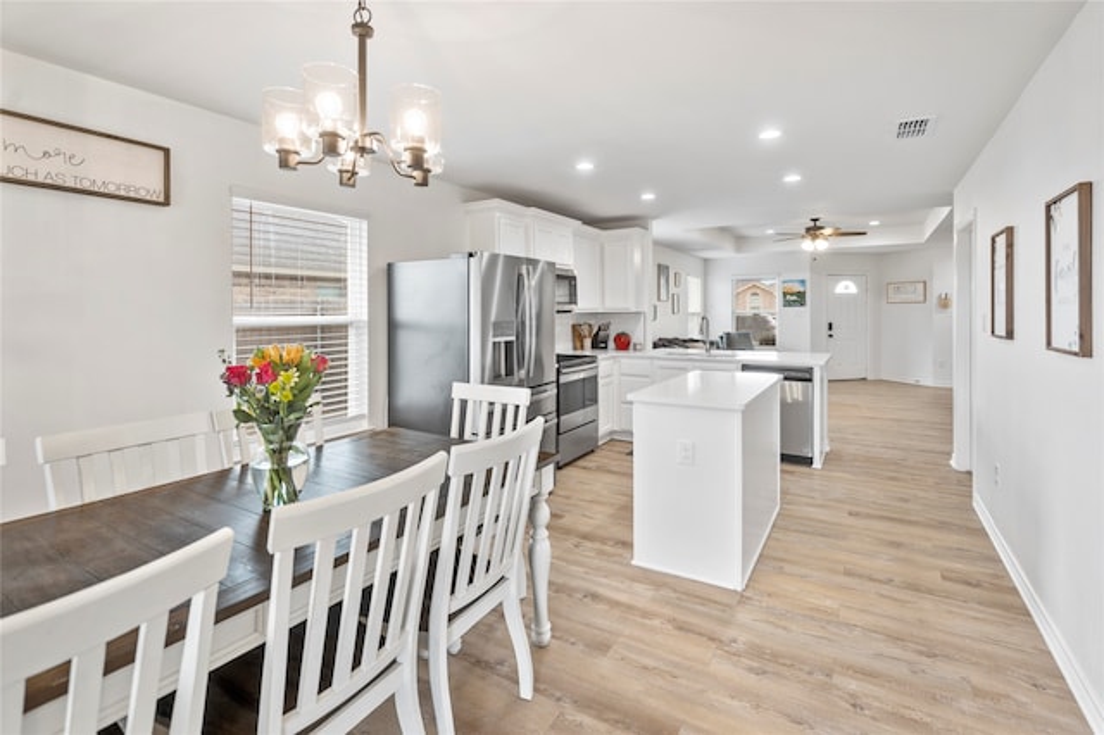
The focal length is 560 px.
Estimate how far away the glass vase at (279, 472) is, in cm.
165.3
